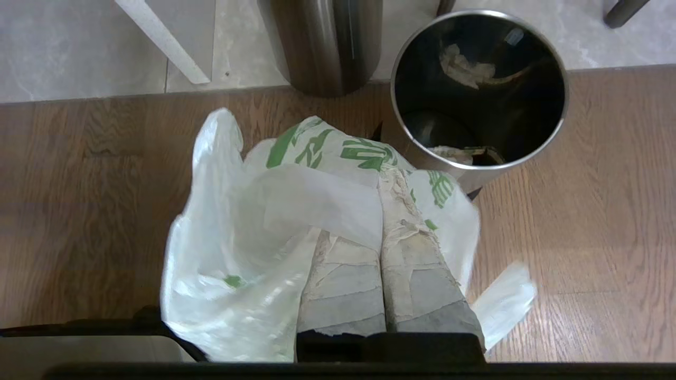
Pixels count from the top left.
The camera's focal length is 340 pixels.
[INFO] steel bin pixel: (x=478, y=85)
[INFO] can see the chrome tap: No.
